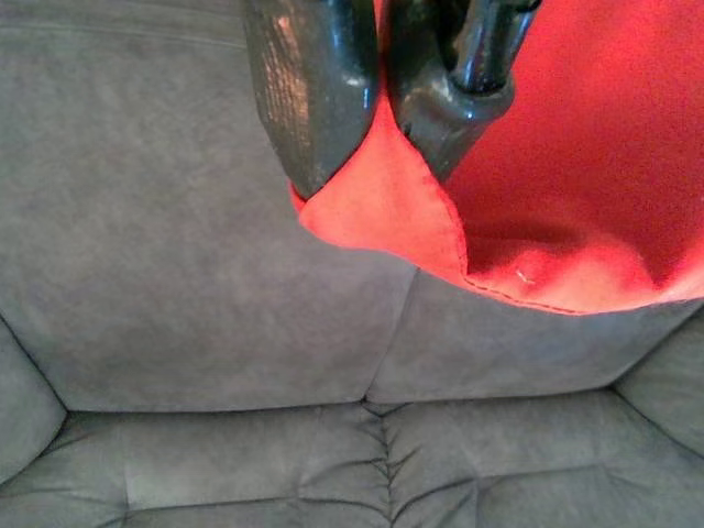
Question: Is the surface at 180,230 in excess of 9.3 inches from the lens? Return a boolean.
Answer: true

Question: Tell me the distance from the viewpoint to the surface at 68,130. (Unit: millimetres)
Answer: Somewhere near 357 millimetres.

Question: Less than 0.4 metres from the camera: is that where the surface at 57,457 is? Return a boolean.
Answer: false

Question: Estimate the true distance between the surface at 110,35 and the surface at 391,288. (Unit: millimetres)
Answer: It comes to 376 millimetres.

